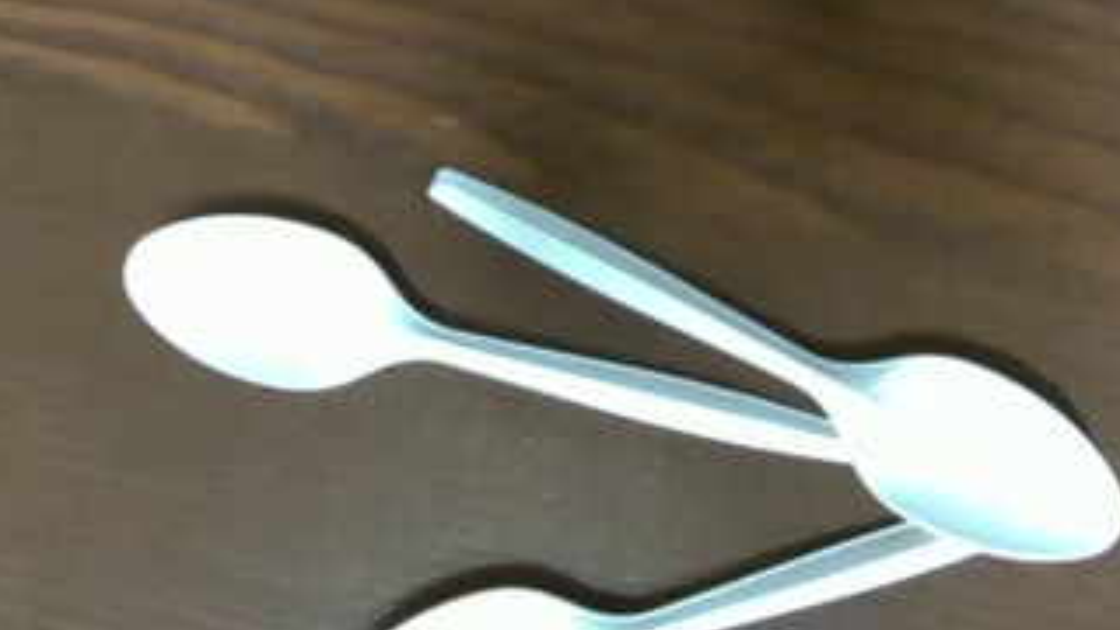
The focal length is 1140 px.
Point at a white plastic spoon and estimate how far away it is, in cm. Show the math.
Location: (257, 288)
Edges: (129, 265), (838, 442)
Span in pixels = sqrt((838 - 129)^2 + (442 - 265)^2) = 731 px
Physical span ≈ 16.7 cm
Distance from the camera = focal length * physical span / span in pixels = 1140 * 16.7 / 731 = 26.0 cm
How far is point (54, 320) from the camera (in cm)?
27.0
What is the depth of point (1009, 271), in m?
0.259
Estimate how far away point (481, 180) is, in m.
0.267
